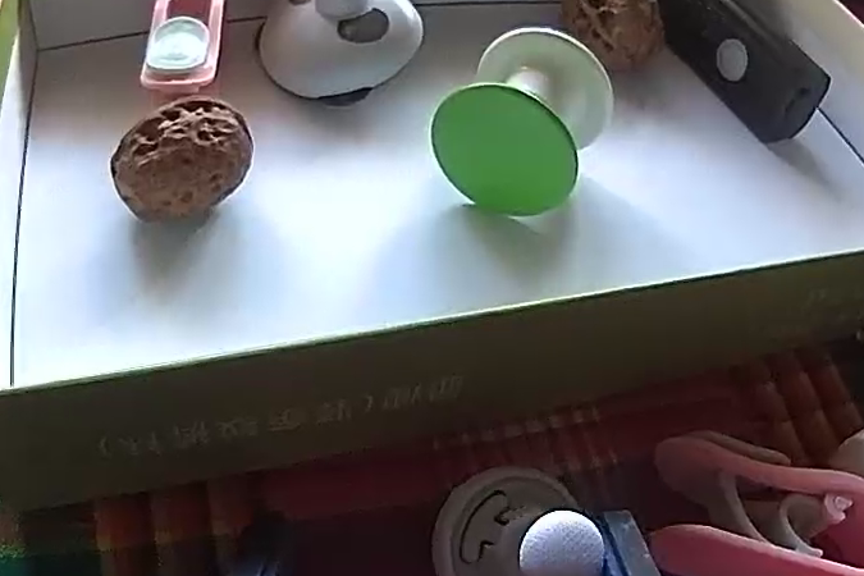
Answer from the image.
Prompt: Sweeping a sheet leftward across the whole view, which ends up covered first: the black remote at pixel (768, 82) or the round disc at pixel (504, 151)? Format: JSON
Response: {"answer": "the black remote"}

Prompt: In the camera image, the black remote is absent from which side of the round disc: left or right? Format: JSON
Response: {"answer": "left"}

